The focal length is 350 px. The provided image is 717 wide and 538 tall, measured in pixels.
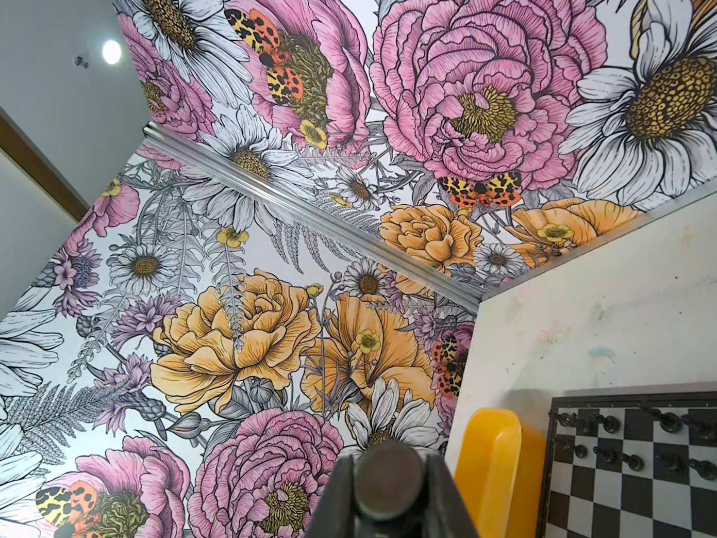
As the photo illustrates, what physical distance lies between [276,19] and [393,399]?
763 mm

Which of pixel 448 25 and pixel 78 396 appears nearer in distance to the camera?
pixel 448 25

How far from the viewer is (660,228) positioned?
1.568 ft

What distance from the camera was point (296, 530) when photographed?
733 mm

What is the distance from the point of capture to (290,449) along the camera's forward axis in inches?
30.64

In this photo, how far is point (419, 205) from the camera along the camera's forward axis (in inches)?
30.14

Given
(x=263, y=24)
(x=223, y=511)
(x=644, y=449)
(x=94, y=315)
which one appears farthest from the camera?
(x=94, y=315)

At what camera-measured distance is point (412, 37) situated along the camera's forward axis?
1.572ft

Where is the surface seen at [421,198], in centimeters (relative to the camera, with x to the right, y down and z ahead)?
(14.0, -14.0, 74.6)

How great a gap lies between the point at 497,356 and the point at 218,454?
628mm

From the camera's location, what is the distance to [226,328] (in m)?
0.827

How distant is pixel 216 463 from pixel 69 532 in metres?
0.248

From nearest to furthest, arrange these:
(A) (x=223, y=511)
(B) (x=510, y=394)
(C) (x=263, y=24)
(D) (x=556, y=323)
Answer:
1. (C) (x=263, y=24)
2. (D) (x=556, y=323)
3. (B) (x=510, y=394)
4. (A) (x=223, y=511)

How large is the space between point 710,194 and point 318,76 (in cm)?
61.2

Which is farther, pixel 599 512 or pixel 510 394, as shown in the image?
pixel 510 394

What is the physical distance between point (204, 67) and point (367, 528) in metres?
0.799

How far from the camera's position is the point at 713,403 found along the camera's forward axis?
1.029ft

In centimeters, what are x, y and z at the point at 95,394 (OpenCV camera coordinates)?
(-51.7, 23.4, 73.4)

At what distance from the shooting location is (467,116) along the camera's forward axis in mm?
537

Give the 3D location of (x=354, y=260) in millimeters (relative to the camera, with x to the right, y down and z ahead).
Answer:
(-7, -18, 953)

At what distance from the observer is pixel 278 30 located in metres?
0.563

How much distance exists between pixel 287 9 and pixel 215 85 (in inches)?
10.41

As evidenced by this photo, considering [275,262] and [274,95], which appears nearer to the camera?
[274,95]
